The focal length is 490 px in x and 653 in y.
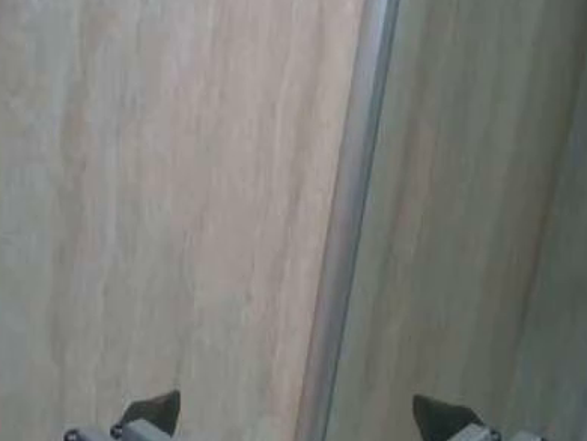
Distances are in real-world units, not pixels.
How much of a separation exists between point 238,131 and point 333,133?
17.3 cm

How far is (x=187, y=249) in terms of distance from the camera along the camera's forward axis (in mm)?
632

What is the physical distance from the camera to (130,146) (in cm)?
56.4

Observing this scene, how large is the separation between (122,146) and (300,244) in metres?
0.300

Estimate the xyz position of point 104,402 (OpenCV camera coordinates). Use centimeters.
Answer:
(-23.7, 17.1, 59.6)

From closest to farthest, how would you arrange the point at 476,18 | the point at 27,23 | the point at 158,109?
the point at 27,23 < the point at 158,109 < the point at 476,18

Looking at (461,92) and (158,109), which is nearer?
(158,109)

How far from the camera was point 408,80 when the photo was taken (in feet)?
2.415

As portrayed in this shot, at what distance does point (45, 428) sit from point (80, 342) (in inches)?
3.36

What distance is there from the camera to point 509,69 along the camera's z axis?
2.086 ft

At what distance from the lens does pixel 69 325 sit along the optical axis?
55.2 cm

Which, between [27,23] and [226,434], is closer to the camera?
[27,23]

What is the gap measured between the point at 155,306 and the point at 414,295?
0.363m

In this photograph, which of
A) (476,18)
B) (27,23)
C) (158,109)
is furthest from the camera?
(476,18)

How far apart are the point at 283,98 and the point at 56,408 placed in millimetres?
418

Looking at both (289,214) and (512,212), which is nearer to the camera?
(512,212)

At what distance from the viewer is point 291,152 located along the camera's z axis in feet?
2.342

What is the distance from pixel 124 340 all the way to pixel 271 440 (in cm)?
30.2

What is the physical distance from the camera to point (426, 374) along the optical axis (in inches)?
27.17

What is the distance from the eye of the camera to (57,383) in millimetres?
555

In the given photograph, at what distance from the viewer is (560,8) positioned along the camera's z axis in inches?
23.55

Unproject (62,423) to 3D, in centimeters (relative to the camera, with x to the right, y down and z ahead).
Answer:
(-27.7, 18.2, 56.6)

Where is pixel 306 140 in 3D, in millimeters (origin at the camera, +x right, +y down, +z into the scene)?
(18, -88, 729)
